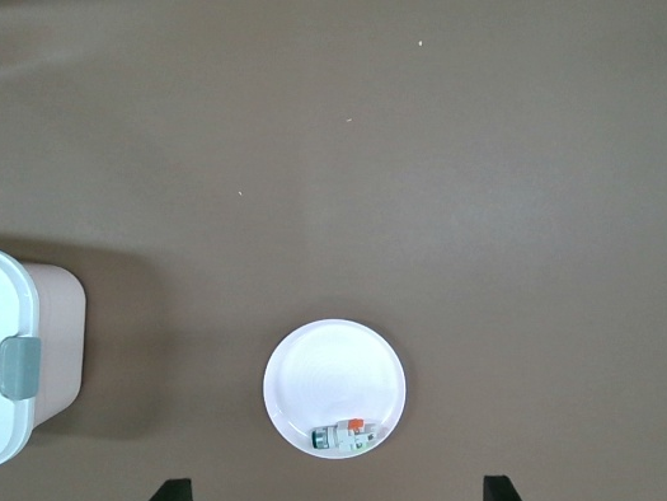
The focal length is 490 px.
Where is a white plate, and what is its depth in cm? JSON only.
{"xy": [333, 371], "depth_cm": 64.1}
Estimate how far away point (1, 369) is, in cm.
49.8
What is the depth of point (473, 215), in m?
0.63
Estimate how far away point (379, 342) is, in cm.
63.3
